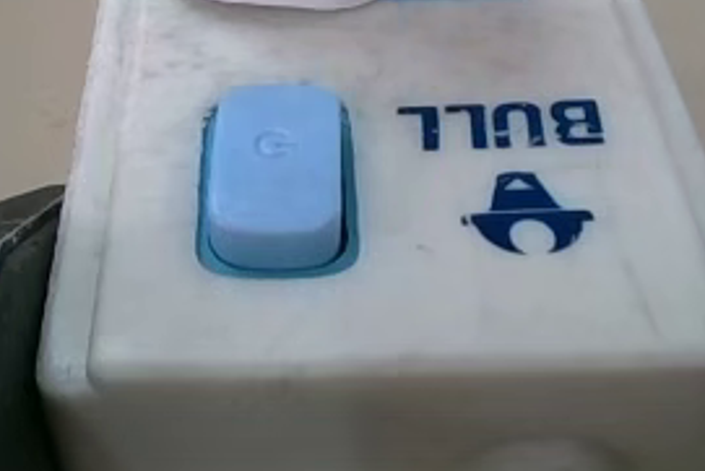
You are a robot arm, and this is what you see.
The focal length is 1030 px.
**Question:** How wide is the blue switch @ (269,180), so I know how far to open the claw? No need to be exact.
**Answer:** Around 1 cm, I'd say.

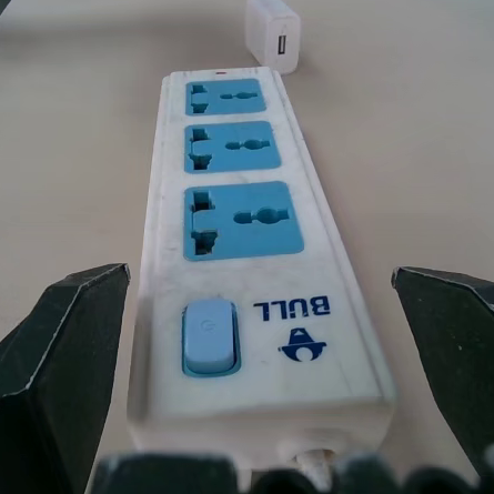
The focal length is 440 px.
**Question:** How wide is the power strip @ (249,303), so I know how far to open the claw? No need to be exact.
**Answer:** Around 6 cm, I'd say.

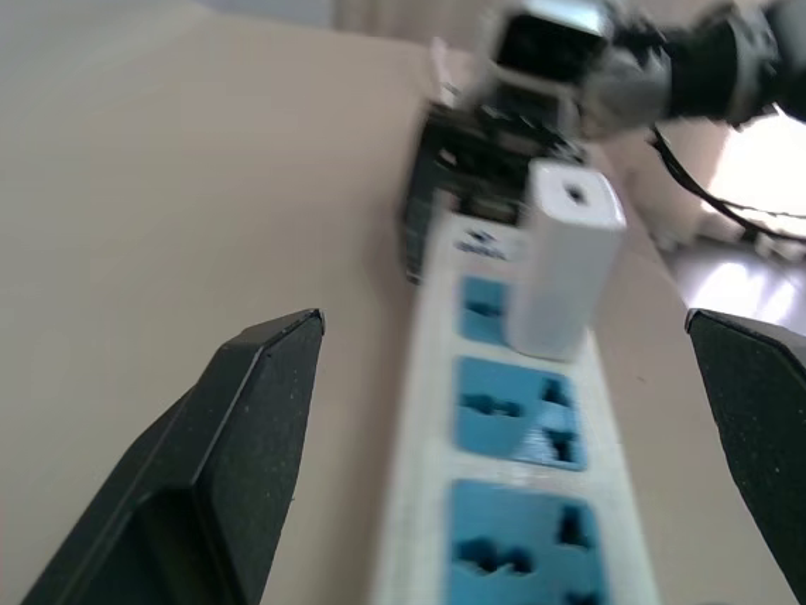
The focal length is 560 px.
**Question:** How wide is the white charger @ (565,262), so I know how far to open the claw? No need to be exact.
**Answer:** Around 2 cm, I'd say.

